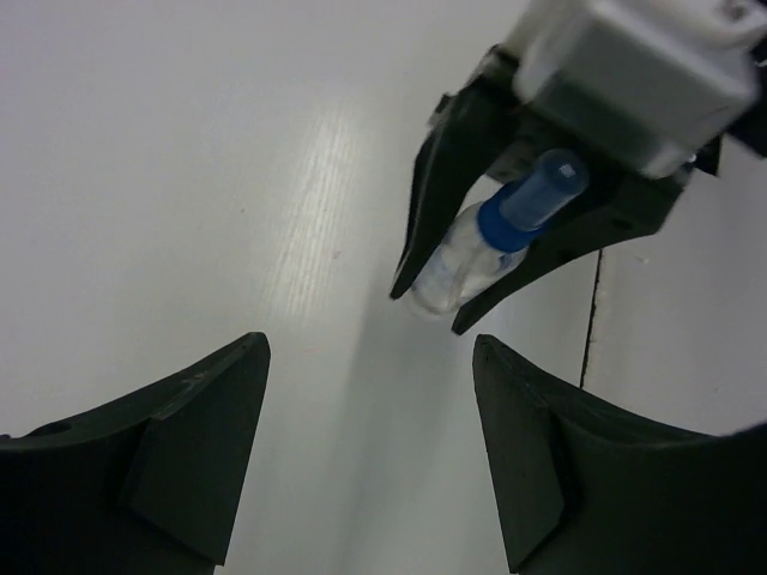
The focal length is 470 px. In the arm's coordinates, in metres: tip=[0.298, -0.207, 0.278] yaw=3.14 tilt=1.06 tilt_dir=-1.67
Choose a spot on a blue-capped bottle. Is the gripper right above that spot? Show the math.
Blue-capped bottle: at (485, 244)
Where the gripper would land: (331, 364)
Error right in the image ≈ 0.046 m
Error up in the image ≈ 0.039 m
Image right, in the arm's axes = (cos(yaw), sin(yaw)) = (cos(3.14), sin(3.14)) = (-1.000, 0.002)
Image up, in the arm's axes = (-sin(yaw), cos(yaw)) = (-0.002, -1.000)
Move = error right * image right + error up * image up = 0.046 * (-1.000, 0.002) + 0.039 * (-0.002, -1.000) = (-0.046, -0.039) m
Target = tip + move = (0.298, -0.207) + (-0.046, -0.039) = (0.252, -0.246) m
Length of the move = sqrt((-0.046)^2 + (-0.039)^2) = 0.060 m
Lined up (within 0.02 m)? 0.060 >= 0.02, so no
